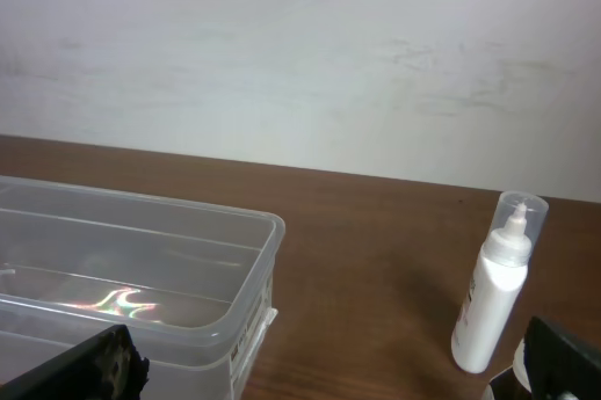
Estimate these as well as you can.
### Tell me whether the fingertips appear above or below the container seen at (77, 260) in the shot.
below

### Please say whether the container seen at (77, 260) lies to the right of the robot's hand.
no

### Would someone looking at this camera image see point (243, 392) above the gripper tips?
no

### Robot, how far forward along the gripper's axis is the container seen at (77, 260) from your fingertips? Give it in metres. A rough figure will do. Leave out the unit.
0.24

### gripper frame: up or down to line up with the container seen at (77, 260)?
down

